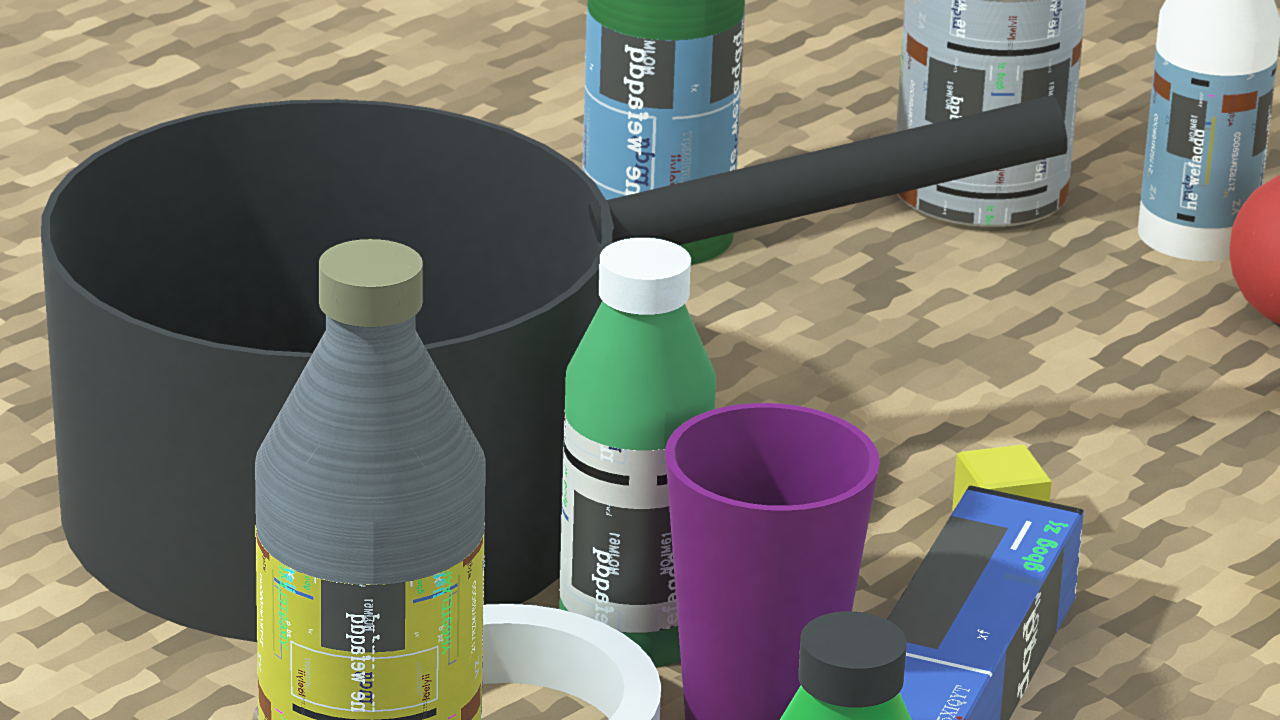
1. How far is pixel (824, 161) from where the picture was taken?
~4.8 ft
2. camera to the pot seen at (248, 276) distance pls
~5.1 ft
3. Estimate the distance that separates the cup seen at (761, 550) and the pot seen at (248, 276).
~1.0 ft
